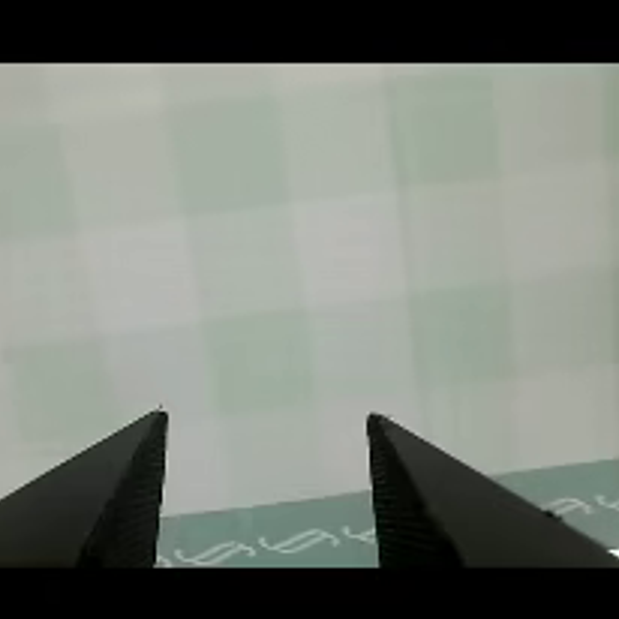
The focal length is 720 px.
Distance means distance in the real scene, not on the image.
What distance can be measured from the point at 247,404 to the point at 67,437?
0.240ft

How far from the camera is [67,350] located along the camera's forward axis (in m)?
0.274

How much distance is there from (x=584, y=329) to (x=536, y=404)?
0.035 meters

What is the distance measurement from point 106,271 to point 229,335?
52mm

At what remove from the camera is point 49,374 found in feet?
0.906

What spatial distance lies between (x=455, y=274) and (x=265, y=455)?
10.3 centimetres

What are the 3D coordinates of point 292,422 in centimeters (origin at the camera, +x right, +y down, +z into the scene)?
(-0.7, 4.5, 28.6)

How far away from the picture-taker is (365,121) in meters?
0.263

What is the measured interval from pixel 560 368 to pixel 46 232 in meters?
0.204

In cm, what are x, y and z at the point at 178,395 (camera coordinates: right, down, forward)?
(-5.1, 3.4, 28.1)

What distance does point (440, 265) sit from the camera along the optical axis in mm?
277

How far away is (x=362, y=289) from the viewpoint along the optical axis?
0.277 m

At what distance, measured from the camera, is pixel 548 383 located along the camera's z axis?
0.289 m

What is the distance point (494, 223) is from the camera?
10.80 inches

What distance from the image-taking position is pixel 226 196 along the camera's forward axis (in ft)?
0.873

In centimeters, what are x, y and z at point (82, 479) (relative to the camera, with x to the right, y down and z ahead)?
(-2.7, 2.0, 8.5)

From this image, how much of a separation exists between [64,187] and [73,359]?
0.214 ft

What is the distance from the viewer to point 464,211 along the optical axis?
273 millimetres
